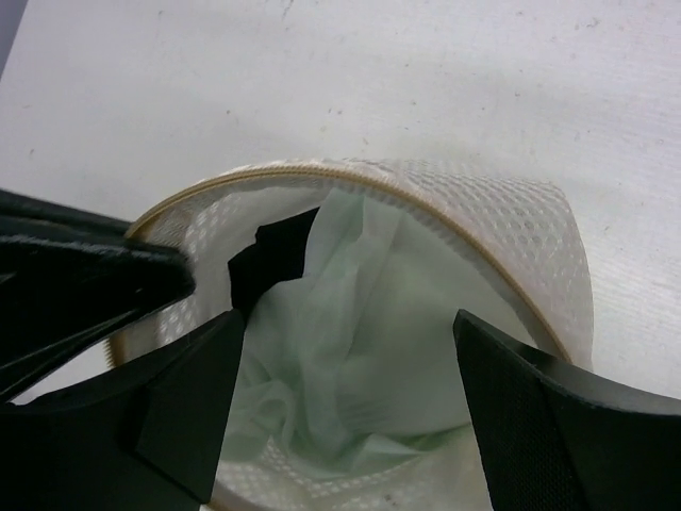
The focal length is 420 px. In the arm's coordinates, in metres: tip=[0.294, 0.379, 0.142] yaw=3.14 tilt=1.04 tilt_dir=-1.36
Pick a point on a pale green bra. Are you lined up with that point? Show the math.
Pale green bra: at (372, 351)
Spot straight below the gripper: (414, 314)
Gap right in the picture ≈ 0.005 m (measured in the arm's xy plane; from this camera angle, the point appears left of the landing spot)
Gap up in the picture ≈ -0.014 m
Picture right, in the arm's axes = (cos(yaw), sin(yaw)) = (cos(3.14), sin(3.14)) = (-1.000, 0.002)
Picture up, in the arm's axes = (-sin(yaw), cos(yaw)) = (-0.002, -1.000)
Move = gap right × picture right + gap up × picture up = 0.005 × (-1.000, 0.002) + (-0.014) × (-0.002, -1.000) = (-0.005, 0.014) m
Goal = tip + move = (0.294, 0.379) + (-0.005, 0.014) = (0.289, 0.393) m
Length of the move = √((-0.005)² + 0.014²) = 0.015 m
Lined up (within 0.02 m)? 0.015 < 0.02, so yes
